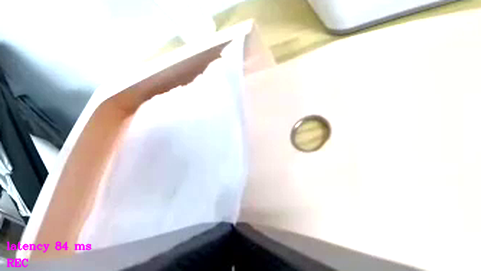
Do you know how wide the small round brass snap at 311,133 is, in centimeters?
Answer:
Something like 2.9 centimetres.
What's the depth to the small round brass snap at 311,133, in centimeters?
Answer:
15.2 centimetres from the camera.
